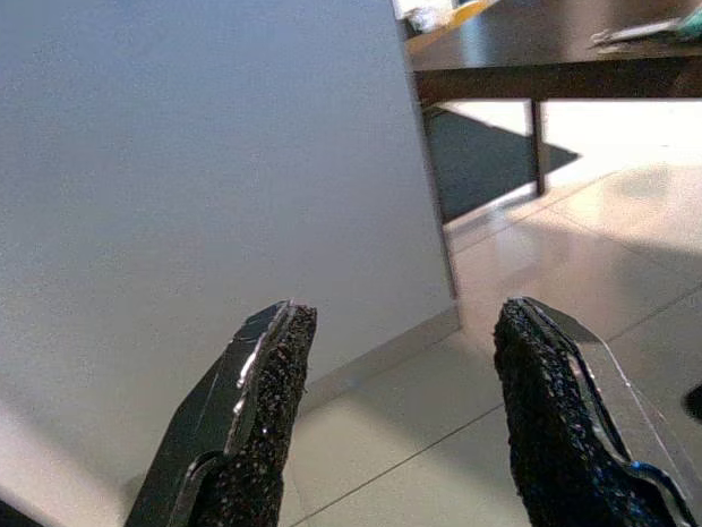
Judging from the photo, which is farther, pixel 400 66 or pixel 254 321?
pixel 400 66

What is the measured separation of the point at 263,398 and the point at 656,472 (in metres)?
0.06

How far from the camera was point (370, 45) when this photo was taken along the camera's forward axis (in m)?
0.81

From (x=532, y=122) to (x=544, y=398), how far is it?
1.51 meters

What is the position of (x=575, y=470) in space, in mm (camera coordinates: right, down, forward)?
(34, 31, 69)

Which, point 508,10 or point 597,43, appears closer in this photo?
point 597,43

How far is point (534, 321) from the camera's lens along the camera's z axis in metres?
0.09

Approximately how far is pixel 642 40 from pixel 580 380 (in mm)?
805

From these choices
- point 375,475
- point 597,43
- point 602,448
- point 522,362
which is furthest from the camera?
point 375,475

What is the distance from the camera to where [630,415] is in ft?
0.22

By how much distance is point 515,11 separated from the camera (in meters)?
1.00

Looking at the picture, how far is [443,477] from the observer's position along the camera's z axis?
0.89 meters

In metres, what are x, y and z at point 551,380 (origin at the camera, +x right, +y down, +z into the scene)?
(0.034, 0.020, 0.078)

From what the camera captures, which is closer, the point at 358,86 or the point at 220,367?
the point at 220,367

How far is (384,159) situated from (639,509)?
0.88 meters

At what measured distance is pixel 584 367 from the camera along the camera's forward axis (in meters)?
0.08

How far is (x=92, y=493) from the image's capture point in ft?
2.95

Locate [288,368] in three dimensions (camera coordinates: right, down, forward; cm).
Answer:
(-1.2, 2.0, 9.0)

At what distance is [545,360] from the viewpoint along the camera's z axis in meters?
0.08

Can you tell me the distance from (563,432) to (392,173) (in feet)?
2.90

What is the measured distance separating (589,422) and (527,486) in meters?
0.02

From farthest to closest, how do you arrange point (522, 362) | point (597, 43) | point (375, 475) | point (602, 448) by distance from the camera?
point (375, 475) > point (597, 43) > point (522, 362) > point (602, 448)

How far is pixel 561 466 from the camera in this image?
7.2cm
